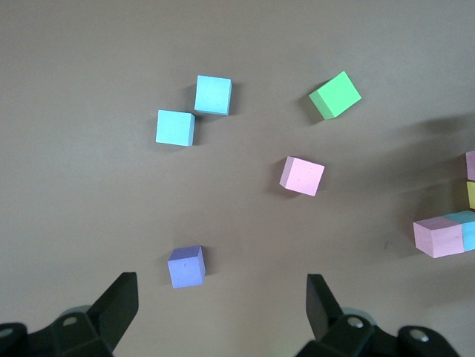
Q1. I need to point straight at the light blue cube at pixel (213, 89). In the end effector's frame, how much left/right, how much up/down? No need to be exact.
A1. To line the gripper up with the light blue cube at pixel (213, 89) in its own frame, it should move 38mm left and 196mm up.

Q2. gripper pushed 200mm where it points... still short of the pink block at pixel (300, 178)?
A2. yep

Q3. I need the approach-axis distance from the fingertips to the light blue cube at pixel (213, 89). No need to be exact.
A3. Counting only the direction the gripper points, the light blue cube at pixel (213, 89) is ahead of the jaw tips by 372mm.

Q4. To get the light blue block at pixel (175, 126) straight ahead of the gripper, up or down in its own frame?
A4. To aim directly at the light blue block at pixel (175, 126), the end effector must shift, in its own frame, up.

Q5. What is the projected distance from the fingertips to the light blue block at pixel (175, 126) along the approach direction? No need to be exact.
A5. The remaining forward travel before the fingers are even with the light blue block at pixel (175, 126) is 373mm.

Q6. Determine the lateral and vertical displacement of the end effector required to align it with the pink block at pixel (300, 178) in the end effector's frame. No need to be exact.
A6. The in-plane displacement from the gripper axis to the pink block at pixel (300, 178) amounts to 124mm right and 36mm up.

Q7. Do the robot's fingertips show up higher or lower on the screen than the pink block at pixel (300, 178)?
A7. In the image, the robot's fingertips appear lower than the pink block at pixel (300, 178).

